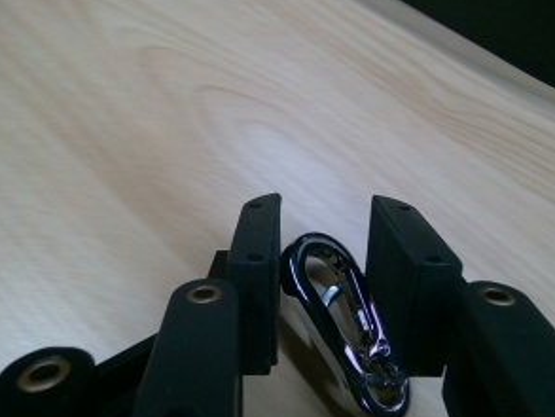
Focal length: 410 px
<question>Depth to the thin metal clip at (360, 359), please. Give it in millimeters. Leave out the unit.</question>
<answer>84</answer>
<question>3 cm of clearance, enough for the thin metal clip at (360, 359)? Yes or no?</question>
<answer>yes</answer>
